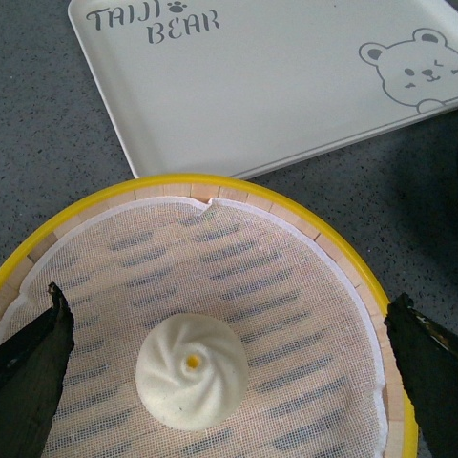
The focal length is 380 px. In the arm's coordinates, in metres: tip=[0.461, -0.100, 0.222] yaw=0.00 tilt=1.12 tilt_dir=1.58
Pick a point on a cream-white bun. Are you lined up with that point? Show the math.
Cream-white bun: at (192, 370)
Where the gripper would land if it went straight down: (211, 389)
Gap right in the image ~ -0.009 m
Gap up in the image ~ 0.008 m
Image right, in the arm's axes = (cos(yaw), sin(yaw)) = (cos(0.00), sin(0.00)) = (1.000, 0.000)
Image up, in the arm's axes = (-sin(yaw), cos(yaw)) = (0.000, 1.000)
Move = gap right * image right + gap up * image up = -0.009 * (1.000, 0.000) + 0.008 * (0.000, 1.000) = (-0.009, 0.008) m
Goal = tip + move = (0.461, -0.100) + (-0.009, 0.008) = (0.452, -0.092) m
Distance to move = sqrt((-0.009)**2 + 0.008**2) = 0.012 m
Lined up (within 0.02 m)? 0.012 < 0.02, so yes
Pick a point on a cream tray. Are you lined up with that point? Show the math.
Cream tray: at (270, 77)
Where the gripper would land if it went straight down: (211, 389)
Gap right in the image ~ 0.062 m
Gap up in the image ~ 0.283 m
Image right, in the arm's axes = (cos(yaw), sin(yaw)) = (cos(0.00), sin(0.00)) = (1.000, 0.000)
Image up, in the arm's axes = (-sin(yaw), cos(yaw)) = (0.000, 1.000)
Move = gap right * image right + gap up * image up = 0.062 * (1.000, 0.000) + 0.283 * (0.000, 1.000) = (0.062, 0.283) m
Goal = tip + move = (0.461, -0.100) + (0.062, 0.283) = (0.523, 0.183) m
Distance to move = sqrt(0.062**2 + 0.283**2) = 0.290 m
Lined up (within 0.02 m)? 0.290 >= 0.02, so no
